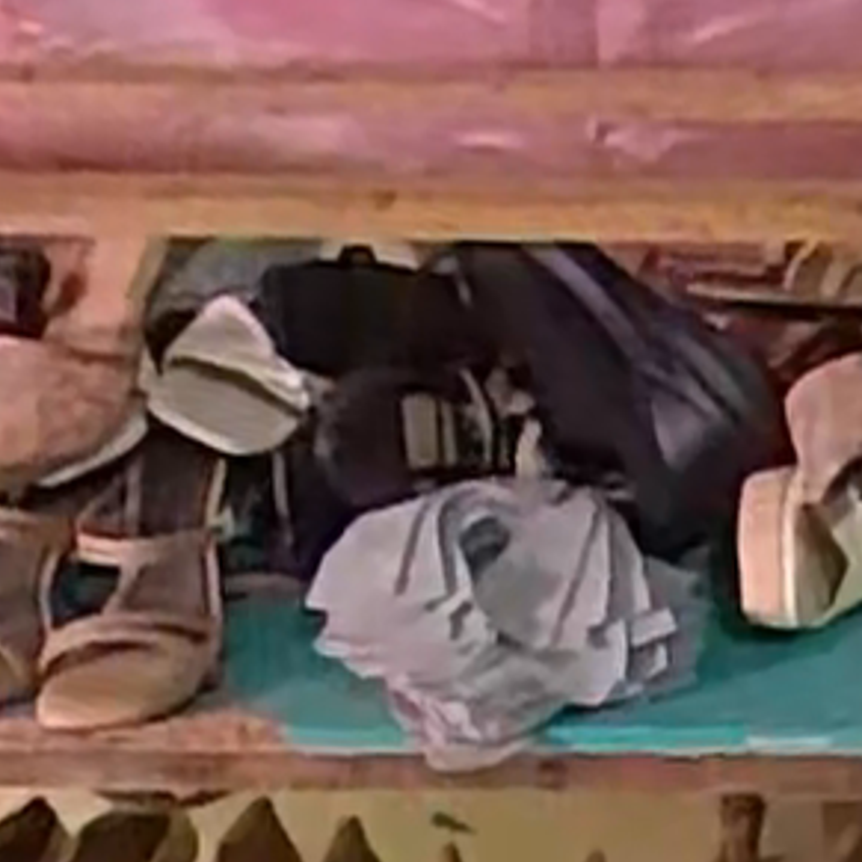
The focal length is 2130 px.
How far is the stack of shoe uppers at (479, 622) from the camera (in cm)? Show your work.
Endpoints: (307, 607), (704, 607)
Real span ≈ 21.7 cm
Apparent span = 704 - 307 = 397 px
Depth = focal length × real span / apparent span = 2130 × 21.7 / 397 = 116.4 cm
